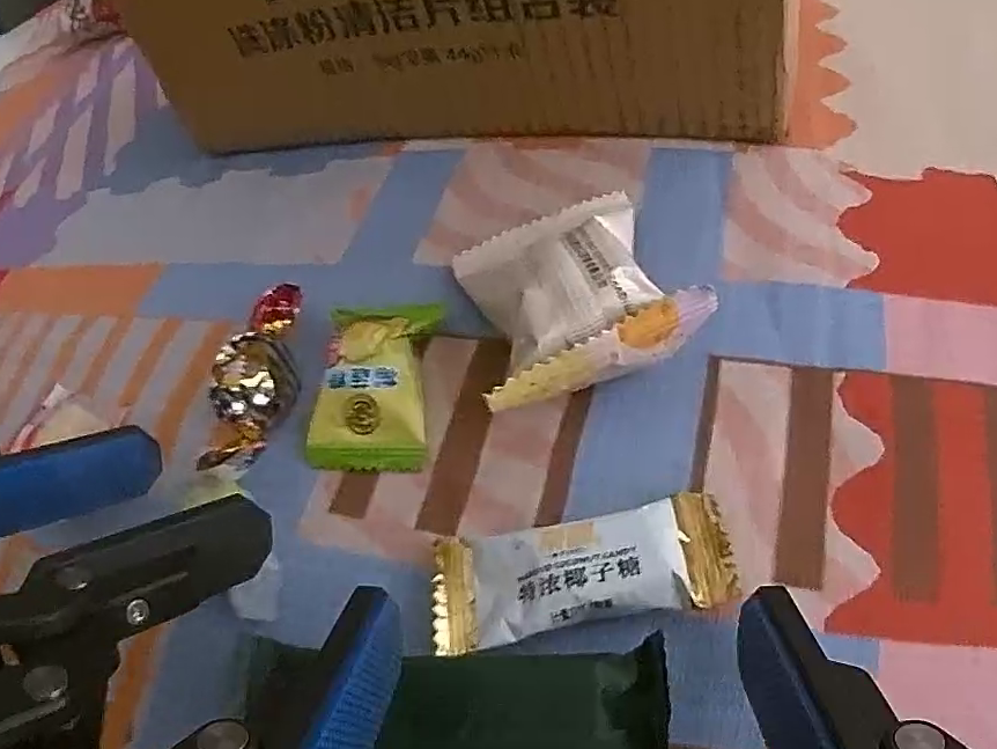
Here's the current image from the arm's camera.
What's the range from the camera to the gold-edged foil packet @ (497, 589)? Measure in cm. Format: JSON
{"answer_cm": 13.1}
